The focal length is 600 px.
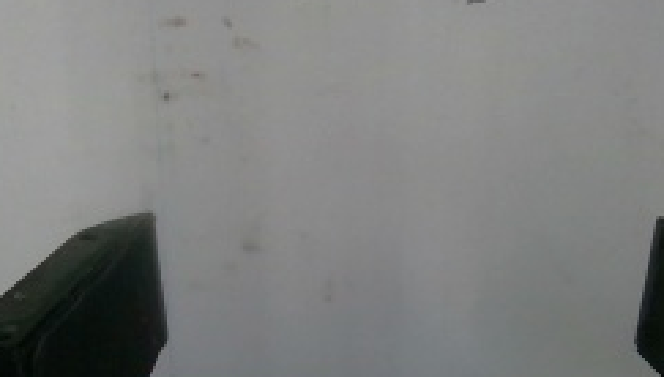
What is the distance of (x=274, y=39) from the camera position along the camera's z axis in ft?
0.84

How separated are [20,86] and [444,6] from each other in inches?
7.50

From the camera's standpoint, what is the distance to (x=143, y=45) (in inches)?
10.29

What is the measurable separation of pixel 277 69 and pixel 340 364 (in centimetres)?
13.9

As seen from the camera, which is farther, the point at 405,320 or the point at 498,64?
the point at 405,320

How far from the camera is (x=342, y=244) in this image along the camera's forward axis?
0.27 m

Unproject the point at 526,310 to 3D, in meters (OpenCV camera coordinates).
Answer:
(0.088, 0.055, 0.266)

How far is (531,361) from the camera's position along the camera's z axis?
0.27 metres

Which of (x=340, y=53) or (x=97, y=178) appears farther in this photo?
(x=97, y=178)

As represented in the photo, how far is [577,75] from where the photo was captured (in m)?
0.25

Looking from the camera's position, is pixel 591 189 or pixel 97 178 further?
pixel 97 178

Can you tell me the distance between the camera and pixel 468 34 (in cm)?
24.8

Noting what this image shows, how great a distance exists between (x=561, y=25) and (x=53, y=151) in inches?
9.04

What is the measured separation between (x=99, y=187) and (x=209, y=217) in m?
0.05

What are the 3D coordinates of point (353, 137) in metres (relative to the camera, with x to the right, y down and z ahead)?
(0.010, -0.022, 0.260)

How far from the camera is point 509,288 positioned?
0.27 m

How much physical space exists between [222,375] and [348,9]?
0.589ft

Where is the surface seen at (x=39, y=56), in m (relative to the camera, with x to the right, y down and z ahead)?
(-0.130, -0.059, 0.267)

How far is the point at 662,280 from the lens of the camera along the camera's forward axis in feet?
0.29

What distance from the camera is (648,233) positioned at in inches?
10.04

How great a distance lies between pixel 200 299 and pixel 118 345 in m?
0.20
